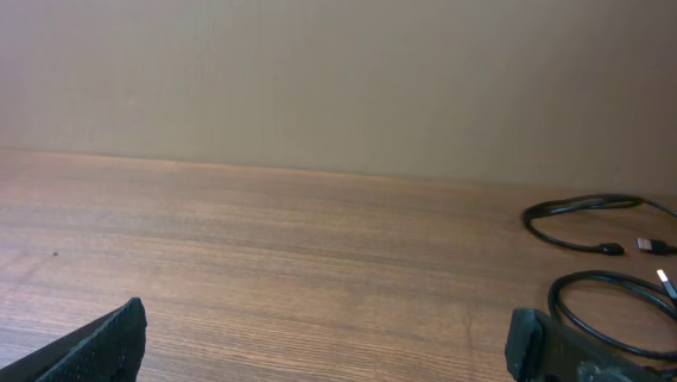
Operator: need distance the point at column 233, row 11 to the point at column 115, row 155
Give it in centimeters.
Robot: I get 35.1 cm.
Operator: The point at column 231, row 270 from the point at column 570, row 214, distance? Give it in centimeters.
Robot: Just about 45.6 cm.
Operator: Does the point at column 233, row 11 lie farther from the camera than the point at column 115, row 155? Write 1 for yes and 0 for no.
Robot: 0
Operator: Please report the distance between the lens and the point at column 30, row 70. Give it in centimeters.
Robot: About 64.7 cm.
Operator: Depth to the point at column 150, row 224, please. Give it in centimeters.
Robot: The depth is 48.9 cm.
Operator: Depth estimate for the point at column 278, row 338, please. Give it in centimeters.
Robot: 32.9 cm from the camera.
Operator: Is the point at column 231, row 270 further back in the scene than the point at column 570, row 214? Write 1 for yes and 0 for no.
Robot: 0
